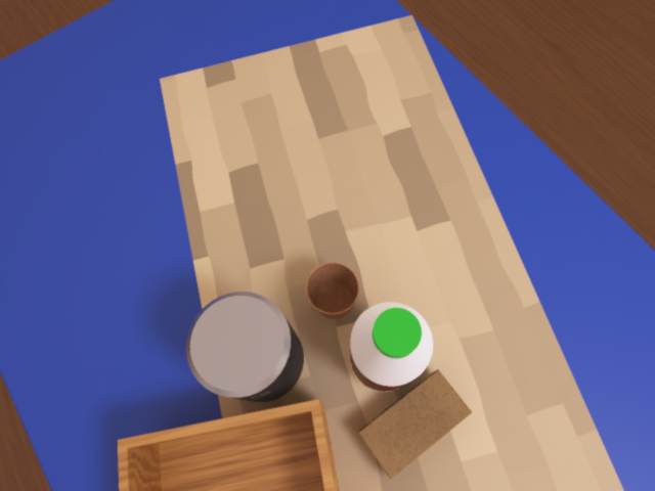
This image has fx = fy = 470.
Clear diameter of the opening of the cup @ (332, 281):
1.7 inches
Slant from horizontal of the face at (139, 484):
90°
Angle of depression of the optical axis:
70°
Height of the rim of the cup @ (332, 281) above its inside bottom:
1.7 inches
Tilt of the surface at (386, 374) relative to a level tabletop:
61°
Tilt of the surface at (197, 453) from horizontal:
0°
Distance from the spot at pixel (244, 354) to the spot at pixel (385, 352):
4.0 inches
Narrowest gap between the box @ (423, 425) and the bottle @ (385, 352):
0.3 inches
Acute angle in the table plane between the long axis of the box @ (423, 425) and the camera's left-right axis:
36°
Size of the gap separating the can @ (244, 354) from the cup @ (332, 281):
1.0 inches
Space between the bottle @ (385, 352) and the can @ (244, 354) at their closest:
1.6 inches
